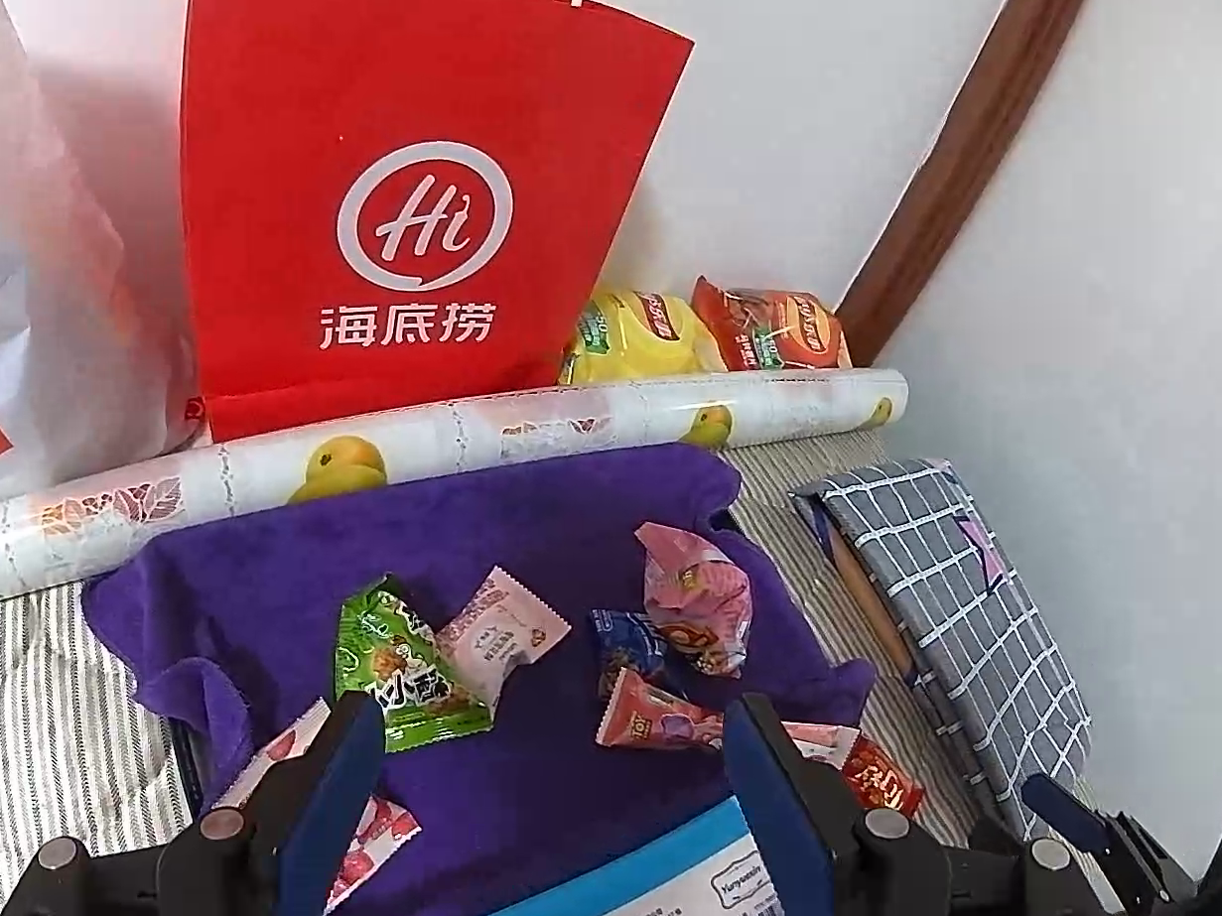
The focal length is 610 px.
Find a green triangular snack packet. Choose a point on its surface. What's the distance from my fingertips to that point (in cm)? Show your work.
Where the fingertips would meet: at (553, 704), depth ~ 13.1 cm
Green triangular snack packet: at (405, 668), depth ~ 24.8 cm
Forward = object depth - fingertip depth = 24.8 - 13.1 = 11.7 cm
Right of the fingertips ~ -6.2 cm
Down from the fingertips ~ 1.7 cm
Distance = sqrt(forward**2 + right**2 + down**2) = sqrt(11.7**2 + (-6.2)**2 + 1.7**2) = 13.3 cm
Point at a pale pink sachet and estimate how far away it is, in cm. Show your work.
Position in the image: (499, 635)
Opposite edges: (464, 609), (526, 664)
Size in pixels = sqrt((526 - 464)**2 + (664 - 609)**2) = 83 px
True size ~ 4.1 cm
Distance from the camera = focal length * true size / size in pixels = 610 * 4.1 / 83 = 30.1 cm
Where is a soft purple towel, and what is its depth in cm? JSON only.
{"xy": [464, 748], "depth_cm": 27.3}
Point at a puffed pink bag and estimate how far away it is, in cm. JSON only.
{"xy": [692, 600], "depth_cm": 28.4}
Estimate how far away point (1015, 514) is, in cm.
56.1
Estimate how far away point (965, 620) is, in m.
0.41
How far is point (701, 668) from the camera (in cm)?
30.8
